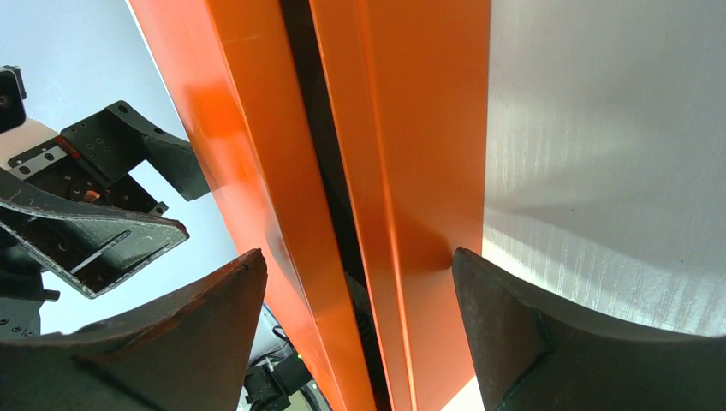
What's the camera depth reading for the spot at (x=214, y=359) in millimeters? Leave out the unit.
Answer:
96
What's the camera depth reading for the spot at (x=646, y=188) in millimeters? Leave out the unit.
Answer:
99
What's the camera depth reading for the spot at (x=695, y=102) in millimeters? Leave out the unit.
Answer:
83
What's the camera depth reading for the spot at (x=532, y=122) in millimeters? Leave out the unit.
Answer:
117
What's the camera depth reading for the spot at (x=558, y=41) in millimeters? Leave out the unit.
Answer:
99
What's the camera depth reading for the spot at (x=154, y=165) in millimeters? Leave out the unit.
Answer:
315
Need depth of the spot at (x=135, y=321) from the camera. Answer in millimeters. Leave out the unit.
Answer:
75
